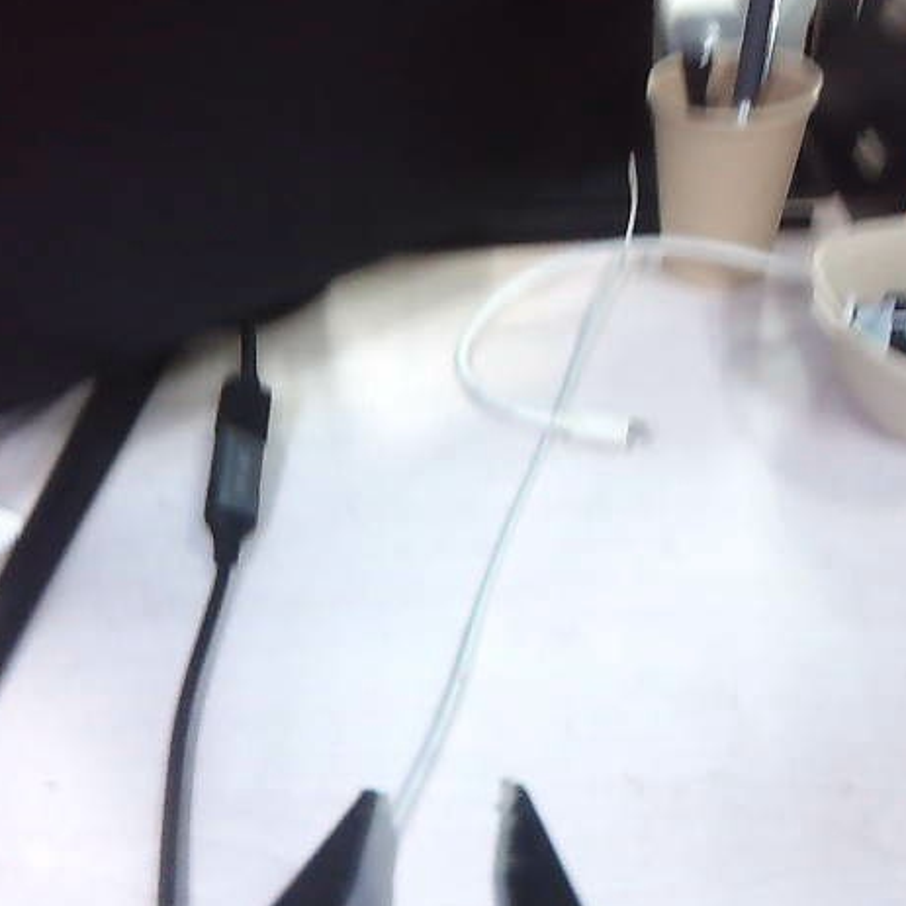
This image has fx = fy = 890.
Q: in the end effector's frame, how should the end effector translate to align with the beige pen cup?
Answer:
Right: 88 mm, up: 2 mm
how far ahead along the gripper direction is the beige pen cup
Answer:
337 mm
